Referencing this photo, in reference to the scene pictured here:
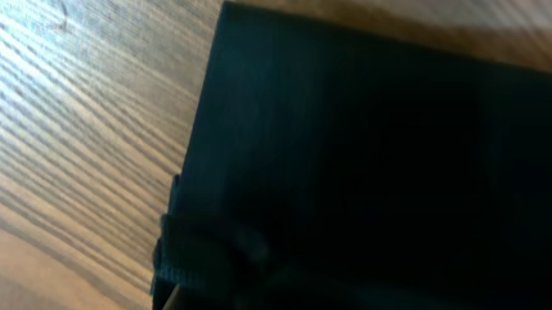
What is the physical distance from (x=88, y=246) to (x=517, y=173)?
0.205m

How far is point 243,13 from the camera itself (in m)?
0.148

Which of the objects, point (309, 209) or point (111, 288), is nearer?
point (309, 209)

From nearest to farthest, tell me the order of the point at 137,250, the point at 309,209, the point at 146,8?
the point at 146,8 → the point at 309,209 → the point at 137,250

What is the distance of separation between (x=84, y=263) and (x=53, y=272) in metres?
0.023

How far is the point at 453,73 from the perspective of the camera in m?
0.160

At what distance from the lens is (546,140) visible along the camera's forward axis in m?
0.172

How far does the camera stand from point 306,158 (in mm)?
169

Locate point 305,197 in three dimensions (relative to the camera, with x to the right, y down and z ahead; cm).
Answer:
(1.1, 1.7, 17.5)

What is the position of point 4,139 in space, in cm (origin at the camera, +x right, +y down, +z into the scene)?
(-12.5, -0.7, 17.9)

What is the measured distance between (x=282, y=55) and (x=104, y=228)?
0.432 ft

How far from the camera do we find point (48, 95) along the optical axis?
167 mm

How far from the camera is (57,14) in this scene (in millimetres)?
147

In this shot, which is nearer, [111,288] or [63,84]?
[63,84]

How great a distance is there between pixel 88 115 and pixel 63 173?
0.123 feet

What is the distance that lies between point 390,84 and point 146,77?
0.095m

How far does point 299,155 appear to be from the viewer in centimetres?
16.8

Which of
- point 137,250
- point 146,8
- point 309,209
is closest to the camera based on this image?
point 146,8

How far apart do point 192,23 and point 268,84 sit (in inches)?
1.43

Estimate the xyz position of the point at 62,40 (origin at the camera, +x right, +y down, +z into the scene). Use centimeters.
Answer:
(-8.4, -4.5, 15.3)

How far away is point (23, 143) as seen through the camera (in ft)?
0.591

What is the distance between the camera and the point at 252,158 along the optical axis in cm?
16.8

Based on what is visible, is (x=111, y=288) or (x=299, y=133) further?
(x=111, y=288)
